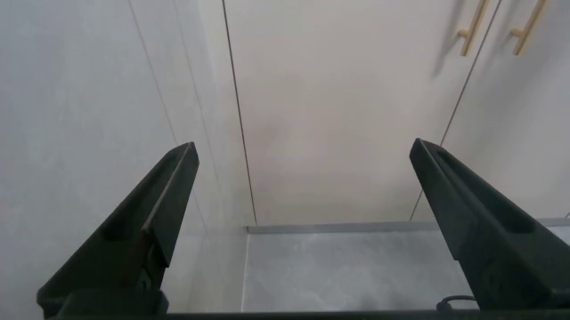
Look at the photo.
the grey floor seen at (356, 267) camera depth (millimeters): 786
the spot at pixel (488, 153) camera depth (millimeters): 618
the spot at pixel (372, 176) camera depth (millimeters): 645
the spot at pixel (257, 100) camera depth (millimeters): 511
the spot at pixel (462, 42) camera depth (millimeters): 452
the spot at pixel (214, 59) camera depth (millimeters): 456
